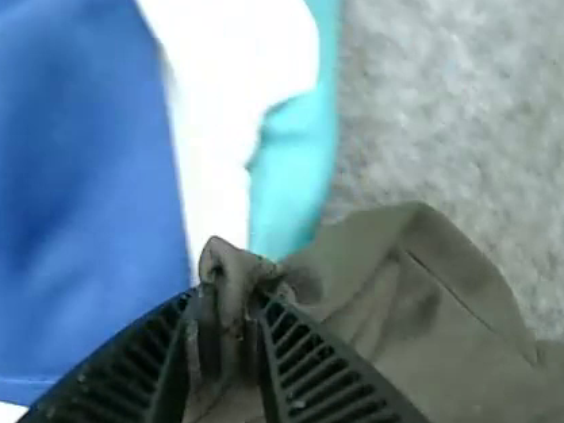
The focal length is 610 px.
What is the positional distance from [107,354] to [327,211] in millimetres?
86

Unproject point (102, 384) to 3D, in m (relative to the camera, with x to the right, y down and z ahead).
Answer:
(-0.028, 0.027, 0.096)

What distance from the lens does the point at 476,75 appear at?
16.8 centimetres

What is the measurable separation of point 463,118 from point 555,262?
0.177 feet

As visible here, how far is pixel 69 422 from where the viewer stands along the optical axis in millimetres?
88

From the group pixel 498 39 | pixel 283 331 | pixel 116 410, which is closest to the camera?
pixel 116 410

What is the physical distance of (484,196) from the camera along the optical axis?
0.588 ft

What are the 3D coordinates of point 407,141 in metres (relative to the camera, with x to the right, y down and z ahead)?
(0.034, -0.019, 0.171)

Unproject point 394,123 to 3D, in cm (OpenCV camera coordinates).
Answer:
(3.0, -2.4, 16.8)

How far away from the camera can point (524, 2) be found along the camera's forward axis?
0.539ft

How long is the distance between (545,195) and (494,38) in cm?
4.9

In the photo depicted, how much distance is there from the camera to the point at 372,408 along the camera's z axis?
3.63 inches

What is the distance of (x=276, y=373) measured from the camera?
0.329ft

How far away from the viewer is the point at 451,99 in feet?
0.554

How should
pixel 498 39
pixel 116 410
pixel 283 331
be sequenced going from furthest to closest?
1. pixel 498 39
2. pixel 283 331
3. pixel 116 410

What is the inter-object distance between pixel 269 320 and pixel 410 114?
3.04 inches

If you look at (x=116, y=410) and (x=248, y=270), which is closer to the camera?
(x=116, y=410)

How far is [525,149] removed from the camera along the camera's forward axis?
178 millimetres

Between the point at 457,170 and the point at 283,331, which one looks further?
the point at 457,170

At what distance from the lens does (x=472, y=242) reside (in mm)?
180

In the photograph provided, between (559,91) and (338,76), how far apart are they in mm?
63
